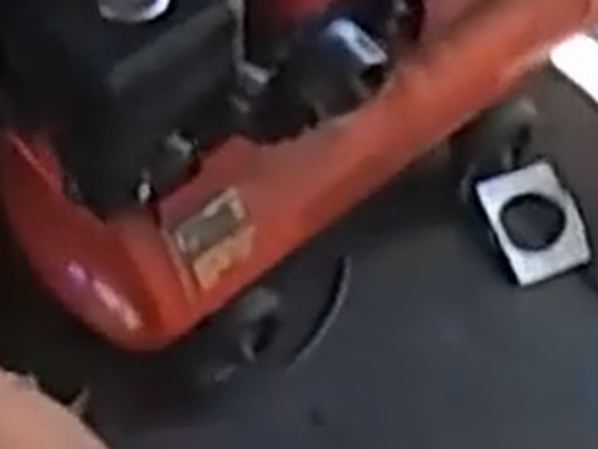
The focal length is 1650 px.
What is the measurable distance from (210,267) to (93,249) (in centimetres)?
12.4

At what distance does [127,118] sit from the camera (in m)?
1.055

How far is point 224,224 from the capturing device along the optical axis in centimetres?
148.9

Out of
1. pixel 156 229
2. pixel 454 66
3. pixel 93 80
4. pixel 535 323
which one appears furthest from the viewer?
pixel 535 323

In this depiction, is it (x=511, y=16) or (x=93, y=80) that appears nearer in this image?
(x=93, y=80)

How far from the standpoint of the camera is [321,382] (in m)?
1.720

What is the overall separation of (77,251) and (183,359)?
0.734ft

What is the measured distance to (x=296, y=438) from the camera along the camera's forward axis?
1.704 m

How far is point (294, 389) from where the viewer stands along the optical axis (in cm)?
171.1

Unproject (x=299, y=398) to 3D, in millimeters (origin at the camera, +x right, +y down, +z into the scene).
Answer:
(0, 180, 1713)

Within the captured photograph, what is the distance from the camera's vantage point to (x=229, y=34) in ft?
3.384

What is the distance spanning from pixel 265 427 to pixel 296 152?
0.311 m

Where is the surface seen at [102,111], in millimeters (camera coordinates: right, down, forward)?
(-124, -72, 1042)

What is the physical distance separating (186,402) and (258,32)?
64.1 centimetres

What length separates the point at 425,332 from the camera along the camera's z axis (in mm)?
1737

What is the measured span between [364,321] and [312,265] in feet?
0.262

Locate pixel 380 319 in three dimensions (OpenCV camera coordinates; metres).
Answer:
(0.084, 0.099, 1.737)

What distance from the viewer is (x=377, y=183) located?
169.4 centimetres

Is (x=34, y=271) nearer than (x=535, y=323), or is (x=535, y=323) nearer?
(x=34, y=271)

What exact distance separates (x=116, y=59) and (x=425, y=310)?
79.1cm

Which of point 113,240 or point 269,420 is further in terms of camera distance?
point 269,420

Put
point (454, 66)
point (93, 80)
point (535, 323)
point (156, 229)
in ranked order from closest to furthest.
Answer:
point (93, 80), point (156, 229), point (454, 66), point (535, 323)

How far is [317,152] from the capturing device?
1.603m
